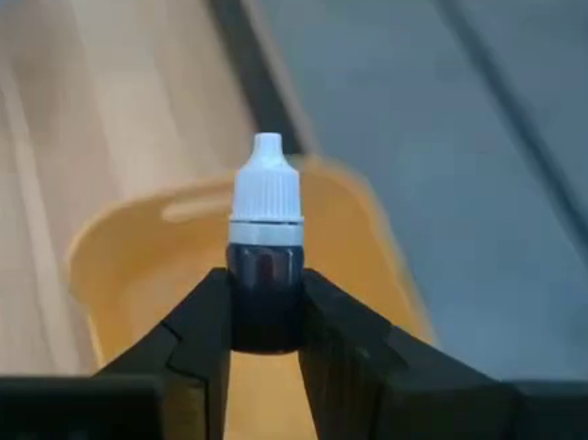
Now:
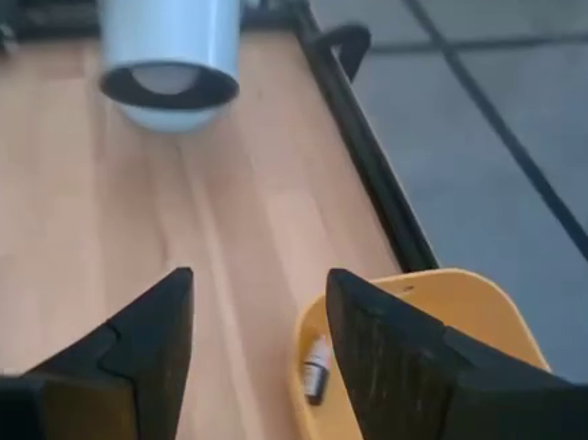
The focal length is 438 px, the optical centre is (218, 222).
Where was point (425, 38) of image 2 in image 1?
out of view
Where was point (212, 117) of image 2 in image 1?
out of view
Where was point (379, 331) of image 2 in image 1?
on the gripper
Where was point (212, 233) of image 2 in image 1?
[23, 138]
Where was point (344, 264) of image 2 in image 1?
[198, 168]
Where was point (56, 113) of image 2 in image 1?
out of view
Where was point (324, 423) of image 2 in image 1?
hidden
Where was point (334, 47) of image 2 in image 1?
out of view
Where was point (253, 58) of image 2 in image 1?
out of view
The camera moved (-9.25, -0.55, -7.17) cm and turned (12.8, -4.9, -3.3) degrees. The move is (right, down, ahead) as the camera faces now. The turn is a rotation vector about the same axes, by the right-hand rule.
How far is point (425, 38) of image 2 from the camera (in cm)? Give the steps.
Match in image 1: out of view, so can't triangulate
Estimated depth ≈ 196.3 cm
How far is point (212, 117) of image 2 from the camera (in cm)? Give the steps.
Match in image 1: out of view, so can't triangulate
Estimated depth ≈ 41.7 cm
